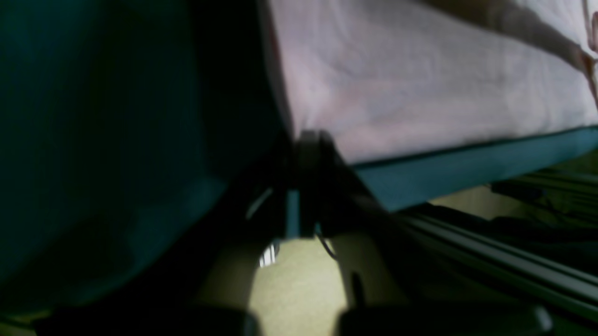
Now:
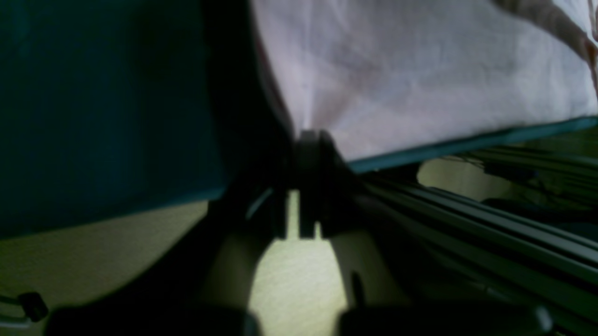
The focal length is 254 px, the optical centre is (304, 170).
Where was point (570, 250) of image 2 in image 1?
[562, 288]
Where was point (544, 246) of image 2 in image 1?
[536, 284]
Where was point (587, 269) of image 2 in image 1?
[577, 309]
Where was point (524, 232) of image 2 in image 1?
[517, 270]
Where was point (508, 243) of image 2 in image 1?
[502, 281]
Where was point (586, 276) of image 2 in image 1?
[577, 315]
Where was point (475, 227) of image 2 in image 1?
[471, 264]
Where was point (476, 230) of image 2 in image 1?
[472, 267]
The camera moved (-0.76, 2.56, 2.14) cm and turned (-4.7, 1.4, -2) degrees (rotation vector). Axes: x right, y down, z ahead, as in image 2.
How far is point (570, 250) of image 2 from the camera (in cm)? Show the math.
In image 1: (562, 288)
Lens distortion: too large to triangulate
Depth ≈ 21.1 cm
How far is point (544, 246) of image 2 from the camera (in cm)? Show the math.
In image 1: (536, 284)
Lens distortion: small
Without the rotation = (536, 284) rotated by (4.7, -1.4, 2) degrees = (514, 265)
Shift in x = 514 - 544 = -30 px
Pixels from centre = 514 - 304 = 210 px
Depth = (focal length · move right - pixels from centre · move ahead) / shift = (254 · (-0.76) - 210 · 2.14) / (-30) = (-193.04 - 449.4) / (-30) = -642.44 / (-30) = 21.4 cm
